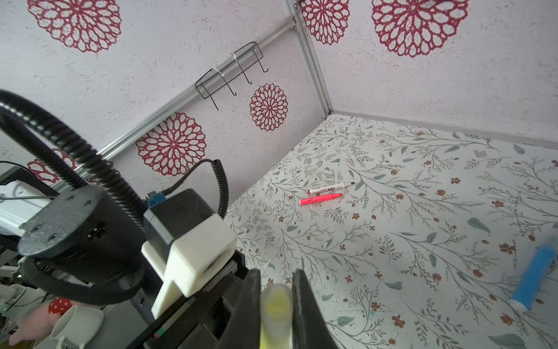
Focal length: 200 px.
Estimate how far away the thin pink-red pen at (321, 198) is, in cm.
55.3
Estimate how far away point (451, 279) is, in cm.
31.3
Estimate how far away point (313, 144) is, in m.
0.755
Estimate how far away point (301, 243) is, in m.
0.487
